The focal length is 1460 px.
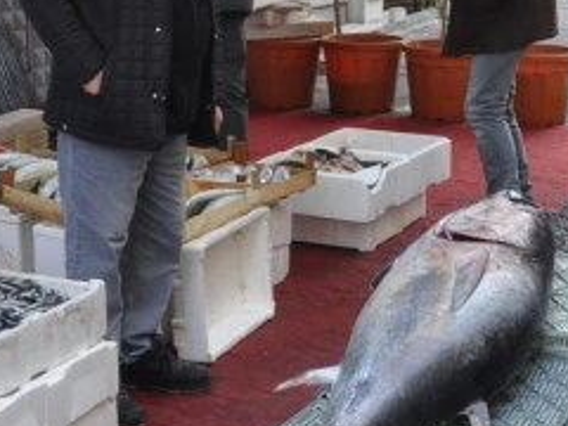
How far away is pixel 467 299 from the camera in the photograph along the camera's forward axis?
14.3 feet

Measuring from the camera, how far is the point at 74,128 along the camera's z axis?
188 inches

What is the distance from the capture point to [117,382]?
473 cm

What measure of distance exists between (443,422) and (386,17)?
9928 millimetres

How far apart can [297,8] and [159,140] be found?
22.6 feet

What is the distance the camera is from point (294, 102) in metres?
10.8

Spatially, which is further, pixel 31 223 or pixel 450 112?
pixel 450 112

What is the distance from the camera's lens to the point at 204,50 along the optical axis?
5.03m

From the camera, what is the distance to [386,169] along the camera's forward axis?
23.3 ft

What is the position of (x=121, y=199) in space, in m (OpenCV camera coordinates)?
(-0.53, -0.04, 4.88)

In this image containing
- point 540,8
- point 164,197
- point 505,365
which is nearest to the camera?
point 505,365

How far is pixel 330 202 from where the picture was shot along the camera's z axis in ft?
23.0

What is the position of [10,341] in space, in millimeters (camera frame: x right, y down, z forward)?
(-762, 362, 4187)

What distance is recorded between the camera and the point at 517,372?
4432 millimetres

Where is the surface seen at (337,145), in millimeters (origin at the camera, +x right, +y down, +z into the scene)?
(286, -361, 7784)

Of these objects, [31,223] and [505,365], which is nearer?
[505,365]

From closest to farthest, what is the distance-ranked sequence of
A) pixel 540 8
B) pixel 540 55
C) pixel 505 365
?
pixel 505 365 → pixel 540 8 → pixel 540 55

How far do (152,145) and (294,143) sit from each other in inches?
192

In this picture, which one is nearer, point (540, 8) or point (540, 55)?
point (540, 8)

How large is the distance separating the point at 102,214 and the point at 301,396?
1.04m

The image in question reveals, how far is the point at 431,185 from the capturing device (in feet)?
28.2

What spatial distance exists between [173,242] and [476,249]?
3.71 ft

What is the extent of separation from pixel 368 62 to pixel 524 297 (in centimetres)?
608
